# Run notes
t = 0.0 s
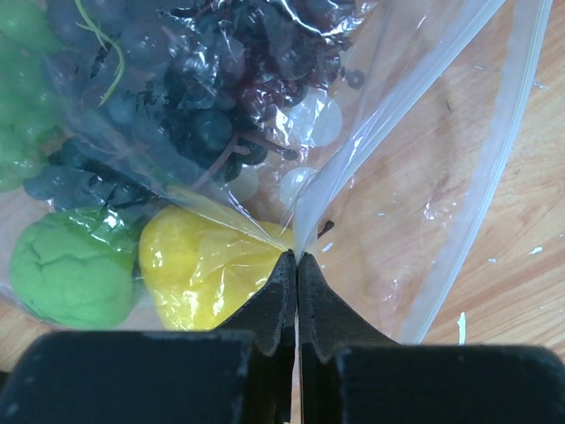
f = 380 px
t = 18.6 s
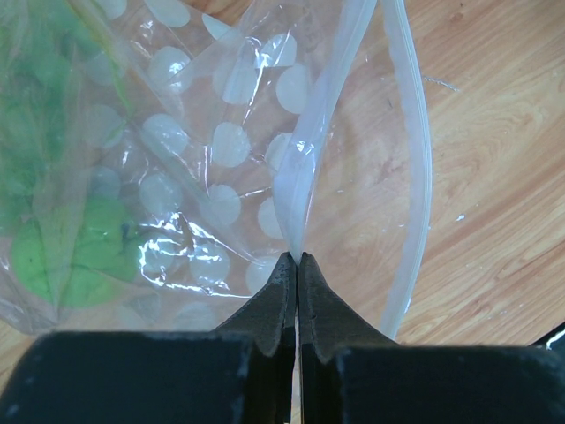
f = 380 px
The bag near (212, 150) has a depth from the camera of 10 inches.
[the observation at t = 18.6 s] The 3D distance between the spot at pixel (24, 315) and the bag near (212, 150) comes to 7 inches.
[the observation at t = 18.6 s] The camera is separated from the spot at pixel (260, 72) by 10 inches.
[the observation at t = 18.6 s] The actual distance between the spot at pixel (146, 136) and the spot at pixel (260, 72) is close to 3 inches.
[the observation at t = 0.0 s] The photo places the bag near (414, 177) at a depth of 8 inches.
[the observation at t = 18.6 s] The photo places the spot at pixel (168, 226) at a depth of 11 inches.
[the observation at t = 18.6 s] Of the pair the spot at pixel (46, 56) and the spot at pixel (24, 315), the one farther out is the spot at pixel (24, 315).
